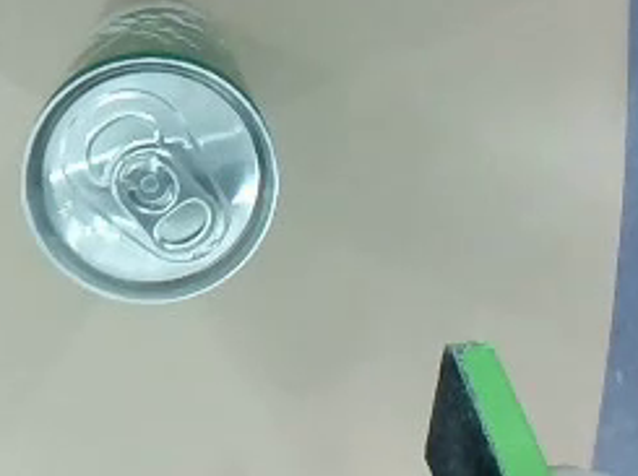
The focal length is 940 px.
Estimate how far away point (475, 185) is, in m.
0.332
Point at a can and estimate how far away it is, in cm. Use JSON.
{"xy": [149, 188], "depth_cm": 19.1}
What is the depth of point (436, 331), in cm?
34.4
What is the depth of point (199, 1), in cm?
31.5
